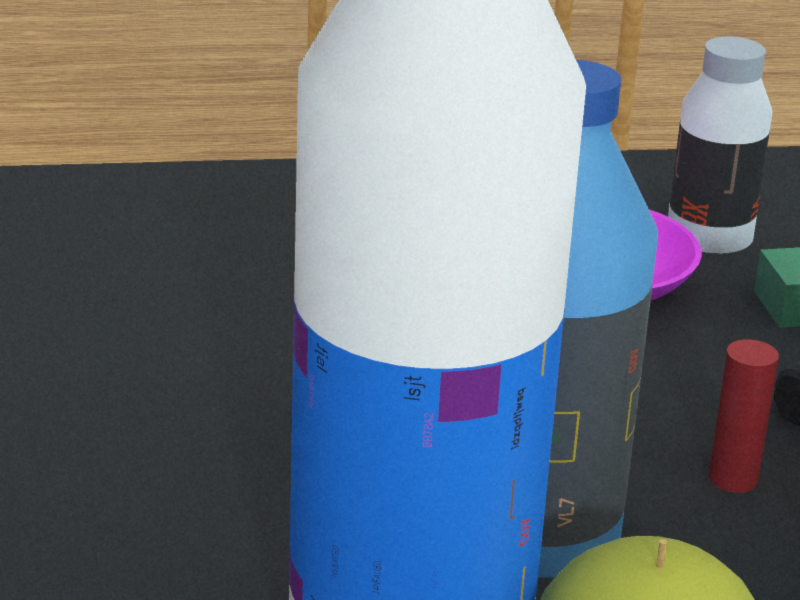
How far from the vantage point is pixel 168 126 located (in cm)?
290.1

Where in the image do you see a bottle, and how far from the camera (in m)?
(722, 147), 0.957 m

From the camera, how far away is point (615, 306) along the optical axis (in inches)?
27.14

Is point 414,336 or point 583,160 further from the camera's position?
point 583,160

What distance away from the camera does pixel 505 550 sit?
0.629 m

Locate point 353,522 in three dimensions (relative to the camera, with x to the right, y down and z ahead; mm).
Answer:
(-15, 72, 617)

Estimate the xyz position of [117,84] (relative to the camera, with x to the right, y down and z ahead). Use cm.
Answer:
(-45.0, -34.3, 303.0)

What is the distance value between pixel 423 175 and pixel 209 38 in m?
2.715

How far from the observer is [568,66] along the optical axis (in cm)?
56.7

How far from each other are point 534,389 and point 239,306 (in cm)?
33.7

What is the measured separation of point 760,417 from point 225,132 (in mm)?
2169

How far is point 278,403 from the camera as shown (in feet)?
2.772

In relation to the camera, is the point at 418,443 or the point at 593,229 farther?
the point at 593,229

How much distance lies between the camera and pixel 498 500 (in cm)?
61.5

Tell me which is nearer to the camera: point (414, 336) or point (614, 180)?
point (414, 336)

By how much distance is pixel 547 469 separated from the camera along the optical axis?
2.098 ft

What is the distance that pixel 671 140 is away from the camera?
2934 millimetres

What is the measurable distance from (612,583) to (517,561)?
0.033m
